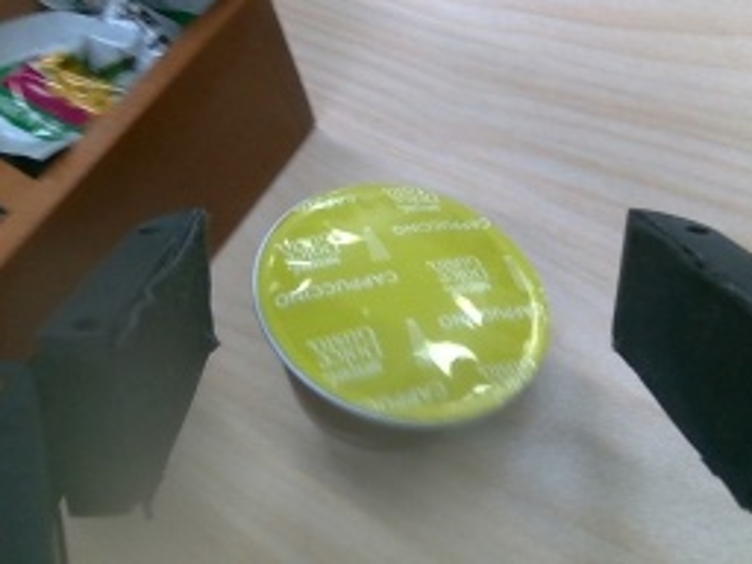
> Do you know how wide the coffee capsule is?
About 4.9 cm.
> Tell me the distance between the coffee capsule at pixel (403, 301) and the sachets at pixel (36, 66).
About 10.3 cm.
> So how far away from us is the wooden box in this picture?
About 14.4 cm.
> Could you figure out which of the coffee capsule and the sachets is farther away?
The sachets.
